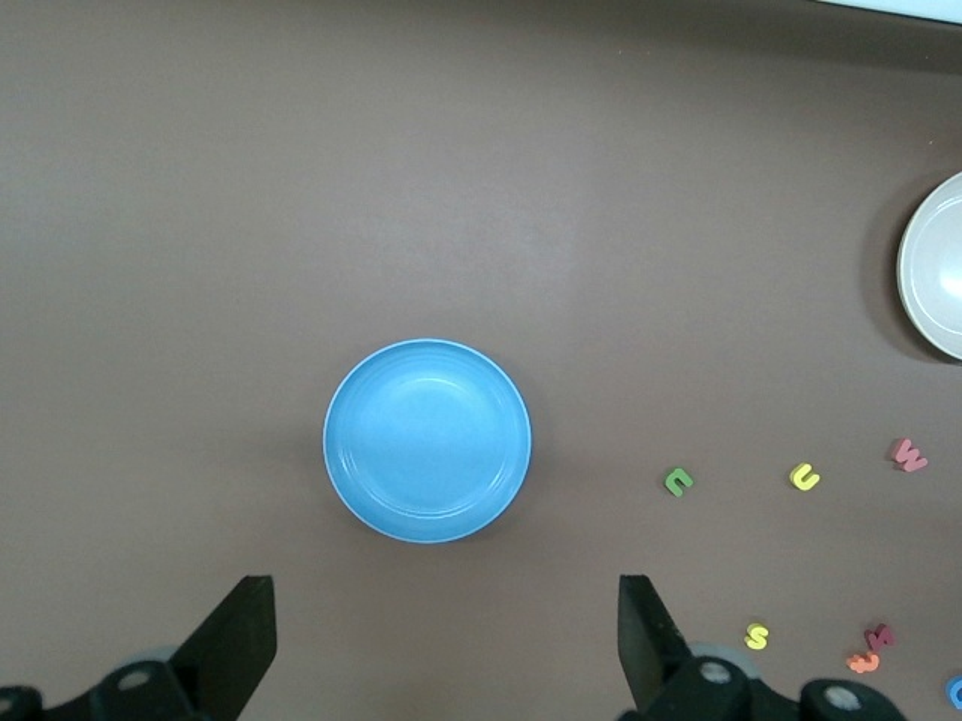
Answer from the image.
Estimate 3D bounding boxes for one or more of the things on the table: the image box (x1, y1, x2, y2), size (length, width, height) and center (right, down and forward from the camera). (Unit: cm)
- blue plate: [323, 339, 531, 544]; [19.6, 19.2, 1.6]; [-5.2, 7.9, 57.1] cm

